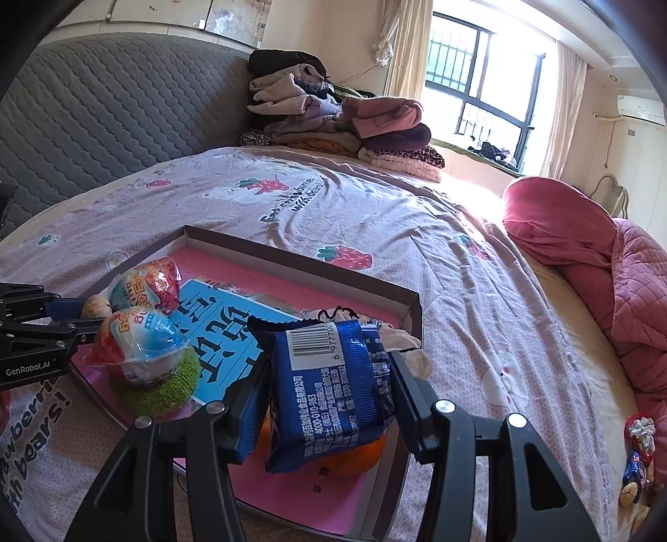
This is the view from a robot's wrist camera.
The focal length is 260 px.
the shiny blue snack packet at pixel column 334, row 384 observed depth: 9.2 cm
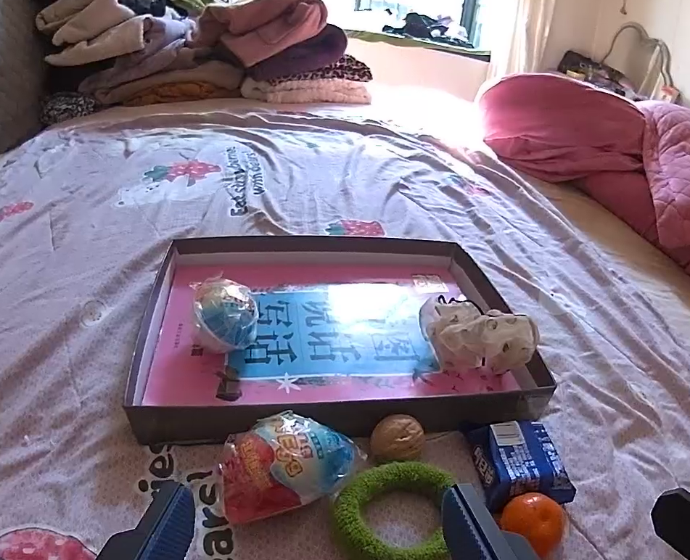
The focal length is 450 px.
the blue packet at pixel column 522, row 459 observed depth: 24.9 cm
